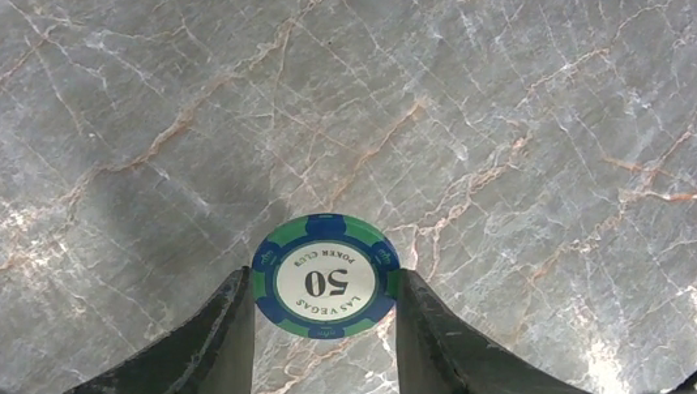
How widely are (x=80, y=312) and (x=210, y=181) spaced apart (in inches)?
2.14

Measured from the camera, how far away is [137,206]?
0.546 feet

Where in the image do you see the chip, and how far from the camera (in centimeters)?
(325,277), 14.5 centimeters

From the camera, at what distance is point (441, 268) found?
0.21 meters

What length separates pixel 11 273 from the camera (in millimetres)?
156

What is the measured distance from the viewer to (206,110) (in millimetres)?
170

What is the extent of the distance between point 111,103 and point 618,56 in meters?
0.19

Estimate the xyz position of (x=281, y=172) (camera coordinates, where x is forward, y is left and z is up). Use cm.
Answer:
(18.1, 2.2, 0.8)

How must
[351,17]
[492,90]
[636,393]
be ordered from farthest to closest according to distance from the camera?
[636,393] > [492,90] > [351,17]

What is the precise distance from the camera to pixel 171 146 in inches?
6.62

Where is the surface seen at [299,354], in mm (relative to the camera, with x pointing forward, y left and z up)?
(190, 17, -54)

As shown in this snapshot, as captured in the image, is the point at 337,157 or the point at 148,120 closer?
the point at 148,120

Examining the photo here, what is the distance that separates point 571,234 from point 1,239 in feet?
0.65

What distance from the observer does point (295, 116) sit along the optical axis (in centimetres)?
18.0

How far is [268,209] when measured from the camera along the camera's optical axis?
0.593ft

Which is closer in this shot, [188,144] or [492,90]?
[188,144]

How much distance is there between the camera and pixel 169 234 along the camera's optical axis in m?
0.17
